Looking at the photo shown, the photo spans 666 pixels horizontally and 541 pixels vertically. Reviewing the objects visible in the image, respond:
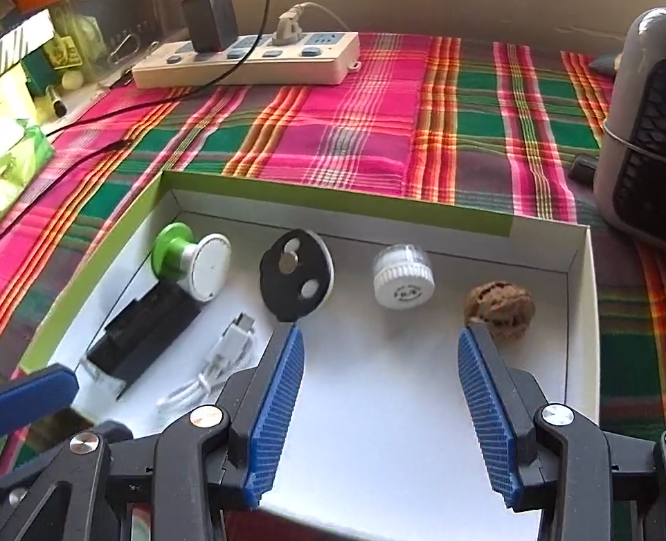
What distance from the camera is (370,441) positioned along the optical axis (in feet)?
0.536

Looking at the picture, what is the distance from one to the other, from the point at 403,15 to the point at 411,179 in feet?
1.087

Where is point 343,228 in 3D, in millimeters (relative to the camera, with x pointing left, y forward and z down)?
(-6, 223, -22)

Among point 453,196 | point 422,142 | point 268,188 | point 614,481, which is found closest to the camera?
point 614,481

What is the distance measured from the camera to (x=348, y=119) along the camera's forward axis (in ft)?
1.036

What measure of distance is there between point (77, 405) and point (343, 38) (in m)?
0.373

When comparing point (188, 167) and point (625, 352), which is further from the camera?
point (188, 167)

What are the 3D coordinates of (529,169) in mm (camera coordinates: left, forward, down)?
(-128, 251, -65)

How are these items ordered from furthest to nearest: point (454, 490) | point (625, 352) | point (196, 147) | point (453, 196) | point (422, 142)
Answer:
point (196, 147), point (422, 142), point (453, 196), point (625, 352), point (454, 490)

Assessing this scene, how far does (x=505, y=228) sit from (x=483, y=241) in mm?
14

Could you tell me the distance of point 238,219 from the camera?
0.819 ft

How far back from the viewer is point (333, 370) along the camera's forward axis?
0.186 m

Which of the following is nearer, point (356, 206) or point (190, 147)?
point (356, 206)

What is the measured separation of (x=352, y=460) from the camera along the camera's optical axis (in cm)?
15.9

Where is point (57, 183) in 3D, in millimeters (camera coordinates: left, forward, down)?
(249, 318, -69)

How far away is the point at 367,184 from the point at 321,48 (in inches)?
6.99

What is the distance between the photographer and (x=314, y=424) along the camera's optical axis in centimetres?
17.1

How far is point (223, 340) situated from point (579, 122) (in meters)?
0.301

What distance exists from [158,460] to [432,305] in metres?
0.153

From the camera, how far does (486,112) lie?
0.302 m

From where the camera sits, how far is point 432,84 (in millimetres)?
341

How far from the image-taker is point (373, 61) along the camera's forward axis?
0.381 metres
